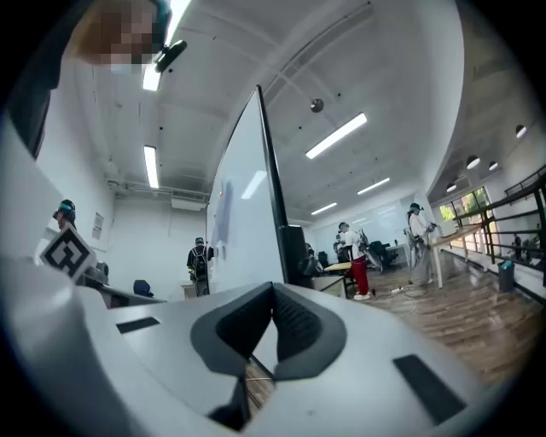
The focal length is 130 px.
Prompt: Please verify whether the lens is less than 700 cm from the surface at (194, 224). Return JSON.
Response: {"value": true}

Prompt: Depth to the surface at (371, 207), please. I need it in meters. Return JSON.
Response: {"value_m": 4.737}

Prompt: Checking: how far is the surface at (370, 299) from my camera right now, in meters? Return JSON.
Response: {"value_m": 2.009}

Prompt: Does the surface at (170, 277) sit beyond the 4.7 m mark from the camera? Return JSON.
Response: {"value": false}

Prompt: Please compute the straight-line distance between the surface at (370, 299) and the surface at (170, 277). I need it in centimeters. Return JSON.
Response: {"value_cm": 487.1}

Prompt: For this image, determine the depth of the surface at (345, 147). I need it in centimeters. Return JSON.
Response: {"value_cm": 313.6}

